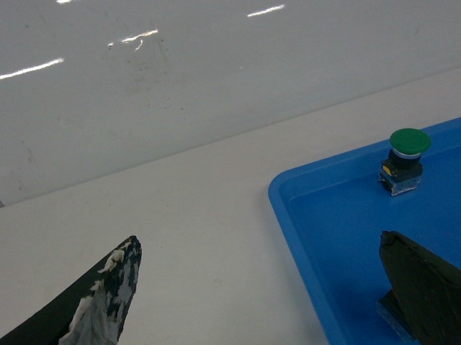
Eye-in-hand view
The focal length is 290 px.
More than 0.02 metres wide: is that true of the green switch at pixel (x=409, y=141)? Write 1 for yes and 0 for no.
1
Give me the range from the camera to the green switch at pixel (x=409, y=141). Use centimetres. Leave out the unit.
30.5
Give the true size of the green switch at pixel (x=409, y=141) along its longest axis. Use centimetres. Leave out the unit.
8.0
